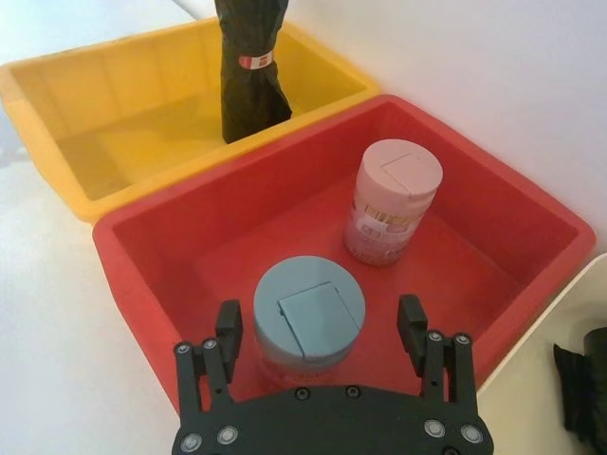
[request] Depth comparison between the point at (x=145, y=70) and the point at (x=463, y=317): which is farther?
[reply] point at (x=145, y=70)
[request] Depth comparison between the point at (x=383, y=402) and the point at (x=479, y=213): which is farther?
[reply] point at (x=479, y=213)
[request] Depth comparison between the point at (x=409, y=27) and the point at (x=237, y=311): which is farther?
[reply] point at (x=409, y=27)
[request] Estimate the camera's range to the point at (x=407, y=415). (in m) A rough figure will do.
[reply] 0.10
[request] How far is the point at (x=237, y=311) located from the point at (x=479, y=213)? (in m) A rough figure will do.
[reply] 0.20
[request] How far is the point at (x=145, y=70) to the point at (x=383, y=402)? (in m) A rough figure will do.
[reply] 0.34
